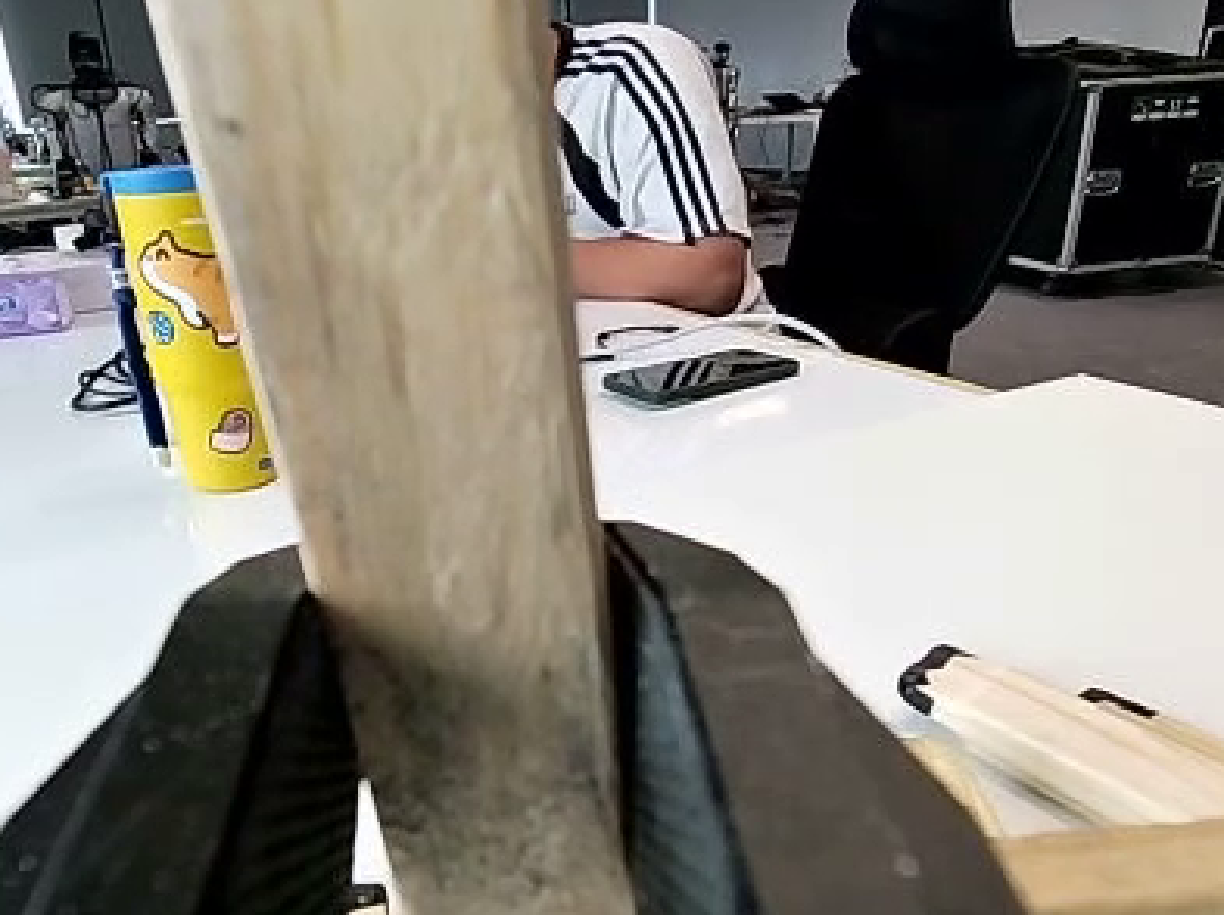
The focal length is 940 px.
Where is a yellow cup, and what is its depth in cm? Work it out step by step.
Location: (188, 322)
Edges: (149, 170), (230, 490)
Apparent span = √((230 − 149)² + (490 − 170)²) = 330 px
Actual span ≈ 15.9 cm
Distance = focal length × actual span ÷ apparent span = 940 × 15.9 ÷ 330 = 45.3 cm
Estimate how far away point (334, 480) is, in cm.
7.0
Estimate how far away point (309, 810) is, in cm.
6.8
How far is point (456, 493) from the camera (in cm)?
7.0
